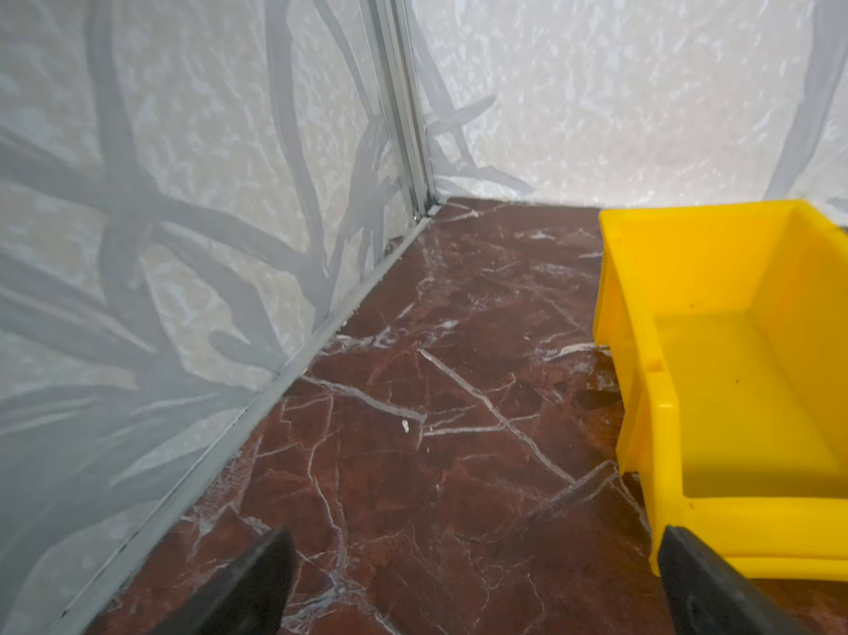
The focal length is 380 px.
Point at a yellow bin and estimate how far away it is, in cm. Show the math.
Location: (822, 428)
Edge pixels: (806, 203), (806, 578)
Apparent span = 578 - 203 = 375 px
True span ≈ 19.0 cm
Distance = focal length * true span / apparent span = 380 * 19.0 / 375 = 19.3 cm
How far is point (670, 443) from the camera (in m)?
0.14
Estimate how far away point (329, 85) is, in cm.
35.4
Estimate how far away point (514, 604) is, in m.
0.17
